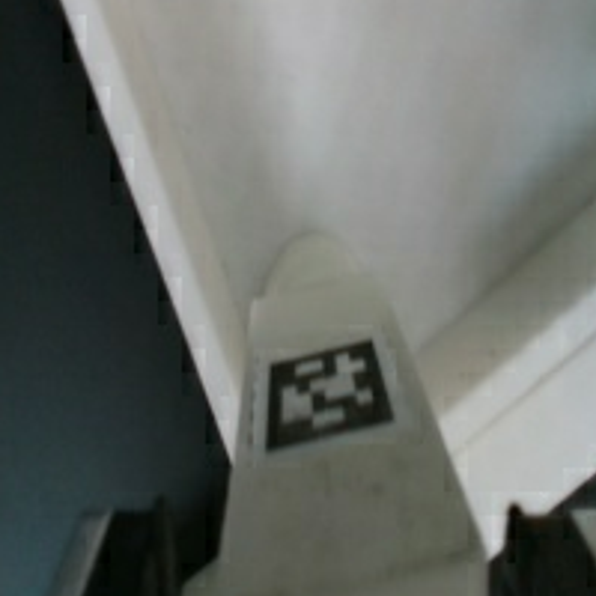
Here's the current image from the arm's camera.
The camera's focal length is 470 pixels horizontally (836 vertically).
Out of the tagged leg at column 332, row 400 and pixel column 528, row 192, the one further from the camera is pixel column 528, row 192.
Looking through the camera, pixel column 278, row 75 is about 13.0 centimeters away.
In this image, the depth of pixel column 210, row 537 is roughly 15.5 centimeters.
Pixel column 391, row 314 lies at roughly 9.5 centimeters from the camera.
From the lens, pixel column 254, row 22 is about 12.7 centimeters away.
